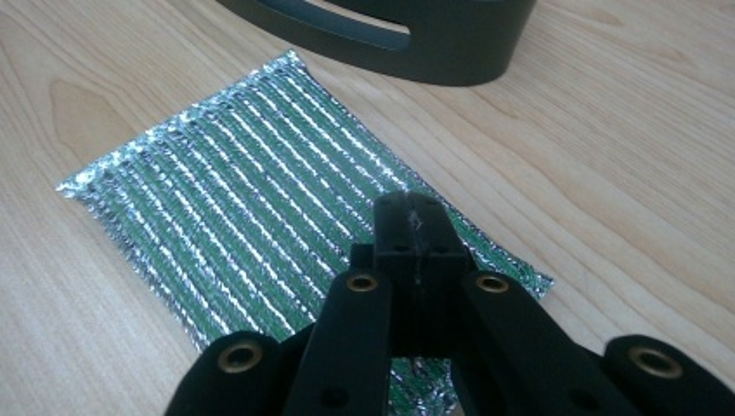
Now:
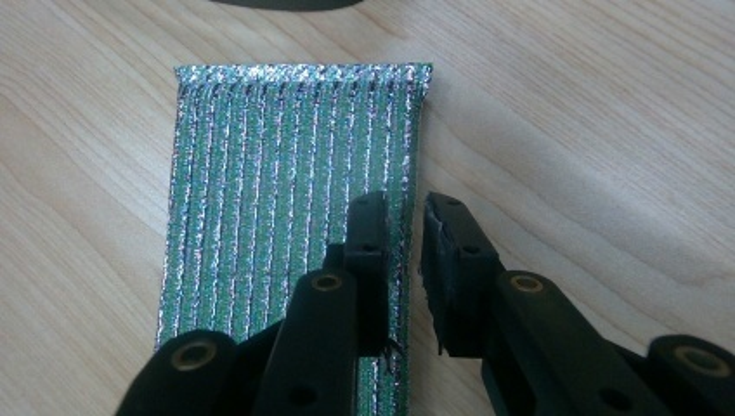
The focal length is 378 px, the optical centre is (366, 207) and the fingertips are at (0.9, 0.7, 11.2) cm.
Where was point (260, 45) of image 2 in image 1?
[384, 101]
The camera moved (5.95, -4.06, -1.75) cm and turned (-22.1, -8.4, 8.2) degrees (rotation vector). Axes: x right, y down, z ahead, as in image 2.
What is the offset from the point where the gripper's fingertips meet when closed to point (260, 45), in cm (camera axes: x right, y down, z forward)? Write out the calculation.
Same point in image 1: (384, 101)
Lens distortion: small
Corrected for the turn = (384, 101) rotated by (22.1, 8.4, -8.2) degrees = (420, -96)
Parallax in x = 420 - 260 = 160 px
Pixels from centre = 420 - 366 = 54 px
Depth = (focal length * move right - pixels from centre * move ahead) / parallax = (378 * 5.95 - 54 * (-1.75)) / 160 = (2249.1 - (-94.5)) / 160 = 2343.6 / 160 = 14.6 cm
Right of the camera = (x - centre x) * depth / focal length = (260 - 366) * 14.6 / 378 = -4.1 cm
Down from the camera = (y - centre y) * depth / focal length = (45 - 207) * 14.6 / 378 = -6.3 cm
From the fingertips = (right, down, depth) - fingertips = (-4.1, -6.3, 14.6) - (0.9, 0.7, 11.2) = (-5.0, -7.0, 3.4) cm
Between the fingers? no
